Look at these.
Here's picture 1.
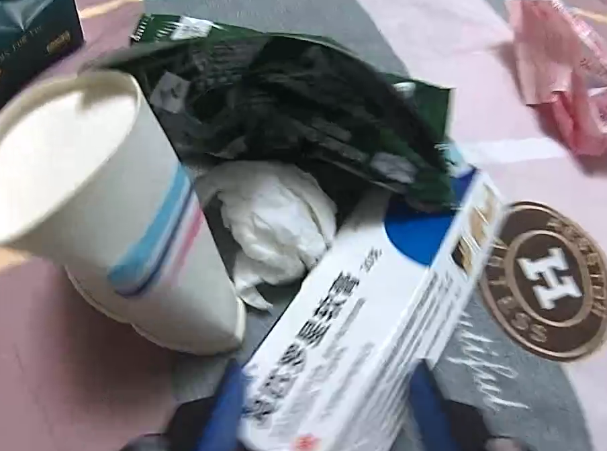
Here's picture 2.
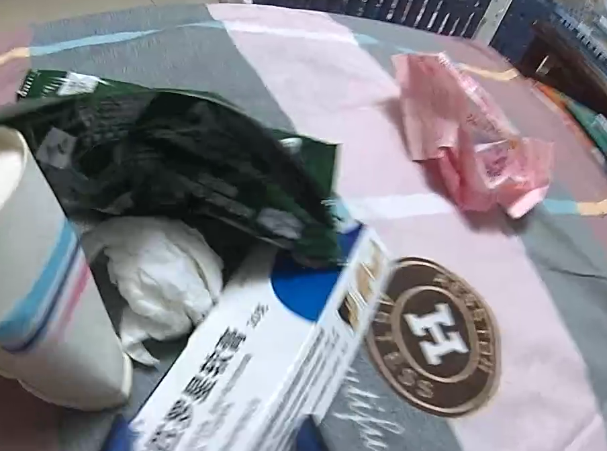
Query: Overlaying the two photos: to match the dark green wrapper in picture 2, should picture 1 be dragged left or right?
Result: left
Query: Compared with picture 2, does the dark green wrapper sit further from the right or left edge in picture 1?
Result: left
